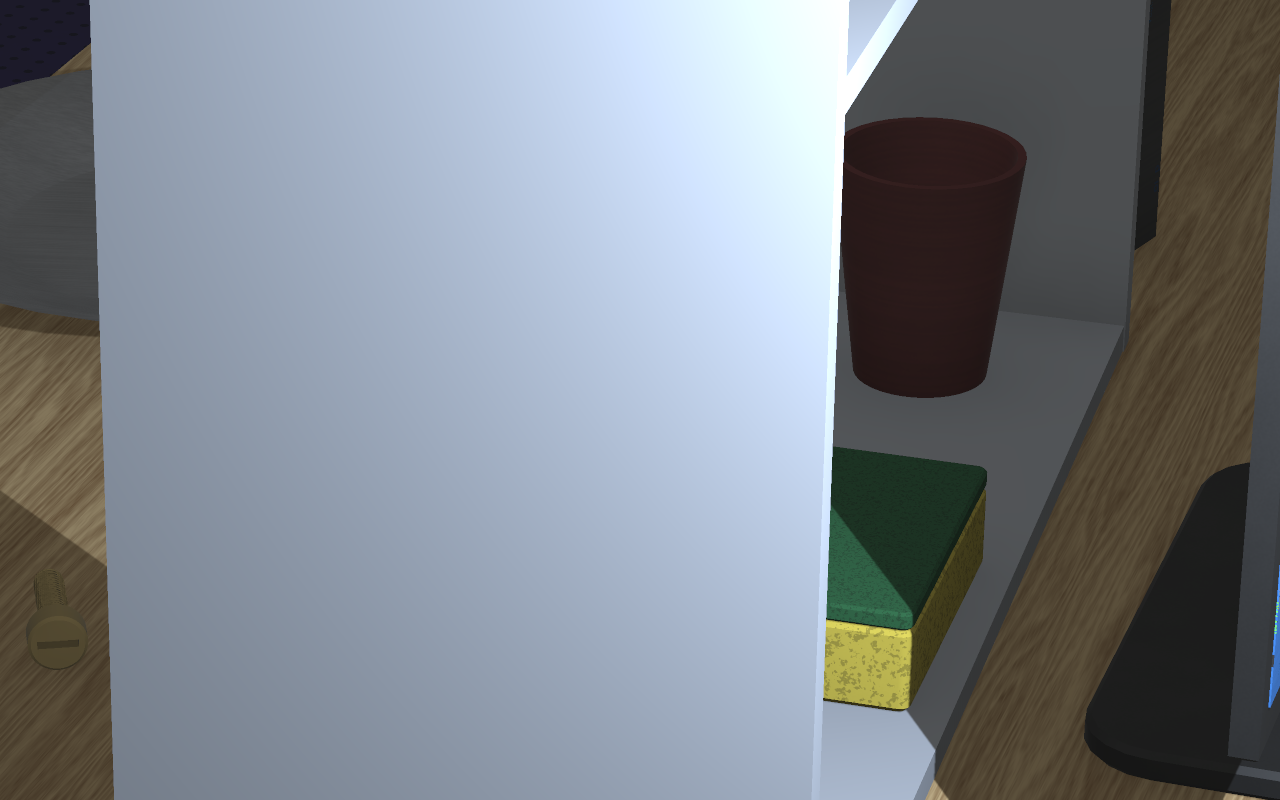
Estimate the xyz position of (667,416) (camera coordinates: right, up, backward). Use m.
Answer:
(0.007, -0.004, -1.264)

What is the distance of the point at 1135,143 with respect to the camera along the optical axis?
5.746ft

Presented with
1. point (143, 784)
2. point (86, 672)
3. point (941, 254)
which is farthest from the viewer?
point (941, 254)

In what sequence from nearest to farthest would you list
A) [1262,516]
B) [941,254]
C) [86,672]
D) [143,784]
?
1. [1262,516]
2. [143,784]
3. [86,672]
4. [941,254]

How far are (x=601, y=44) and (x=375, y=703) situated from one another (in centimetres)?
20.4

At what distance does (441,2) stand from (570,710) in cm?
19.8

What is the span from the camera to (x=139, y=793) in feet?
4.439

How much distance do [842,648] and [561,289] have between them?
11.03 inches

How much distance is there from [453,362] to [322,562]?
73 mm

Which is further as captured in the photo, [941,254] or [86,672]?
[941,254]

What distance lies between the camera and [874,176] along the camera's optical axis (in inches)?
68.32

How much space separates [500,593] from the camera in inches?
51.09

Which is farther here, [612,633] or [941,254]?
[941,254]

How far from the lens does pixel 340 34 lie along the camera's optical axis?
1244 mm

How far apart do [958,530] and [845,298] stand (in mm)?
262

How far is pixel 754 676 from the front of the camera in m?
1.288

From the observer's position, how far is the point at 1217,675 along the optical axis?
1535mm

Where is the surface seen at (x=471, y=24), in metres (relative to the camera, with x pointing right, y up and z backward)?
(-0.042, 0.094, -1.234)

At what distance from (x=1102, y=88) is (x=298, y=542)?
52.8 cm

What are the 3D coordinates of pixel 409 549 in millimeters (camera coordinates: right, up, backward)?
(-61, -39, -1300)

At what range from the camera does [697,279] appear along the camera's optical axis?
1.246 m

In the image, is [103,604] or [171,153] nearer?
[171,153]

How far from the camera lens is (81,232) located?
1.859 metres
